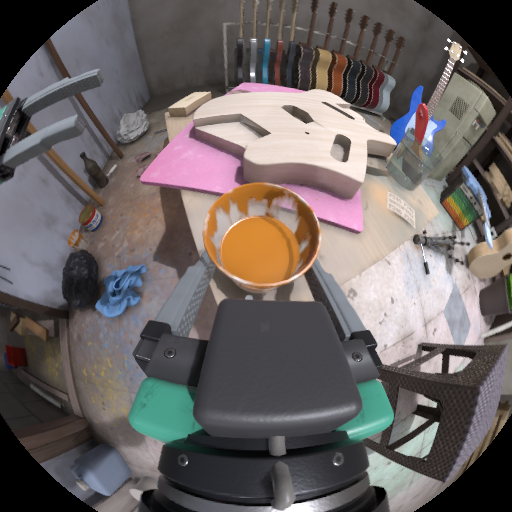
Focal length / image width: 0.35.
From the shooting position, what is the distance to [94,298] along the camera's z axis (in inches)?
19.76

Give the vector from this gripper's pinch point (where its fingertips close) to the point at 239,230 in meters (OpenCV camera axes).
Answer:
(-0.020, -0.027, 0.004)

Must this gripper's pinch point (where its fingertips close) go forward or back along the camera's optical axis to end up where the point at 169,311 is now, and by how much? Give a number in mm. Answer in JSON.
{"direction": "back", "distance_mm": 85}

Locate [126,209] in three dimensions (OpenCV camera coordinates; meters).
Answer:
(-0.583, -0.209, 0.652)

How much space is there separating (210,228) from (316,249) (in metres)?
0.08

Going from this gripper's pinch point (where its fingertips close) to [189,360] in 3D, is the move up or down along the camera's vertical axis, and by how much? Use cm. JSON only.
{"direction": "down", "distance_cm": 3.2}

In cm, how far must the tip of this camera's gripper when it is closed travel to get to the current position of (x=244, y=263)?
1.7

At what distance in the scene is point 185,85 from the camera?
1267mm

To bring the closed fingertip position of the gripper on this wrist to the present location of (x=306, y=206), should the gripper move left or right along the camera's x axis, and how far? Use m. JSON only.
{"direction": "right", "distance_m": 0.036}

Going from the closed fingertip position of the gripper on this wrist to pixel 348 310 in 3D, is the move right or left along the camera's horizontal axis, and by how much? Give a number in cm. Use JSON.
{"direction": "right", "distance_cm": 4.9}

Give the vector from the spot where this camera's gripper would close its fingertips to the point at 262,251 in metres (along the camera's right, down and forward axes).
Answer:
(0.002, -0.007, -0.003)

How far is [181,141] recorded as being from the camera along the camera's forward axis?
10.97 inches

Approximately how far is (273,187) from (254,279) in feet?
0.26

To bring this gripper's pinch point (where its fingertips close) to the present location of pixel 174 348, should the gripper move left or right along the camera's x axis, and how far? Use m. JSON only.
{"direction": "left", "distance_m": 0.033}

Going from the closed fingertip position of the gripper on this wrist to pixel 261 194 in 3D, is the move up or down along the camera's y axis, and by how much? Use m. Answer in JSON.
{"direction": "up", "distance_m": 0.057}

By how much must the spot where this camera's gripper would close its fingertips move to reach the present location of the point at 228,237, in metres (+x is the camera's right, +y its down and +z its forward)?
(-0.030, -0.020, 0.001)

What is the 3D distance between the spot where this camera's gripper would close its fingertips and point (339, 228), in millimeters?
131

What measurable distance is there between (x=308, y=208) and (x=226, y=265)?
0.09 meters

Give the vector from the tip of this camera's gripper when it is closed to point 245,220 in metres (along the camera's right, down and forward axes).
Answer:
(-0.014, -0.038, 0.009)

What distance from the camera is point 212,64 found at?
1099 mm
